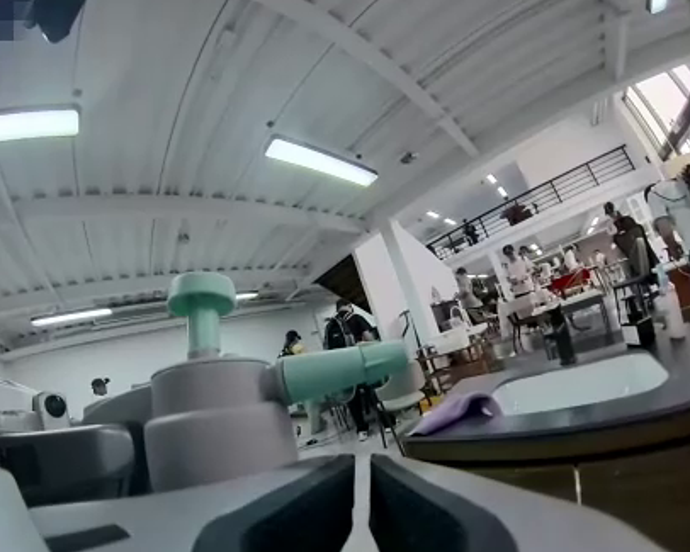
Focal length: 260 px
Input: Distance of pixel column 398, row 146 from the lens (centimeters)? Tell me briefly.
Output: 277 centimeters or so.
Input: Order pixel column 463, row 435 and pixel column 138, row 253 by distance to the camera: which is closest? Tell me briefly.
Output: The closer one is pixel column 463, row 435.
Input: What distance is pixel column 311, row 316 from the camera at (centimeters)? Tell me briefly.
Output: About 556 centimeters.
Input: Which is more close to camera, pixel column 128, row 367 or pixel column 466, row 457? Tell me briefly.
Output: Looks like pixel column 466, row 457.
